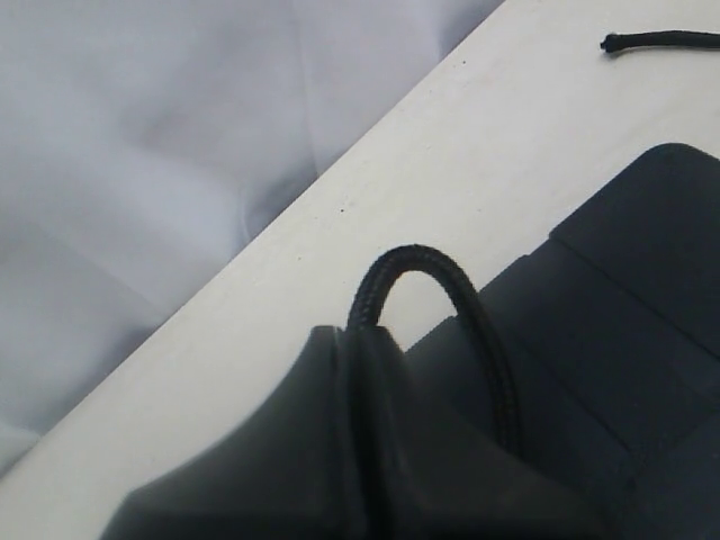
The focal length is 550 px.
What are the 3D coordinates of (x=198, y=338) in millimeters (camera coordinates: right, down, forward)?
(-107, 63, 374)

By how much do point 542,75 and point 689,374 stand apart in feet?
0.78

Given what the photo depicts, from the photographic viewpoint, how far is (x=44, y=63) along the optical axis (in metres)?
0.29

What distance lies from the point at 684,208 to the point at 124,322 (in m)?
0.35

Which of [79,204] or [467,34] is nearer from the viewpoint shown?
[79,204]

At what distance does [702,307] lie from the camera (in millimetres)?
176

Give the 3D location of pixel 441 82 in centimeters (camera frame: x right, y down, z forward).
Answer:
(6.0, -11.6, 39.8)

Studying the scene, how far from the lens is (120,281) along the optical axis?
37.4cm

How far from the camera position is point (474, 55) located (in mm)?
397

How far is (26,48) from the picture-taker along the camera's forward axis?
0.28 meters

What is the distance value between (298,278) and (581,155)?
18.3 centimetres

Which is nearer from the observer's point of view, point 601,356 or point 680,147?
point 601,356

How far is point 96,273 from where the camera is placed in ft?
1.19

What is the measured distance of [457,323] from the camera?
21.6 cm

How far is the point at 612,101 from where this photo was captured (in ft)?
1.04

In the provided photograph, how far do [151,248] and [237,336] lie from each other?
0.280 feet

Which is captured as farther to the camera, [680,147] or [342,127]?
[342,127]

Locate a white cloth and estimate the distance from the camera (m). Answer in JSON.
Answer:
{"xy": [135, 169], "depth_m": 0.343}
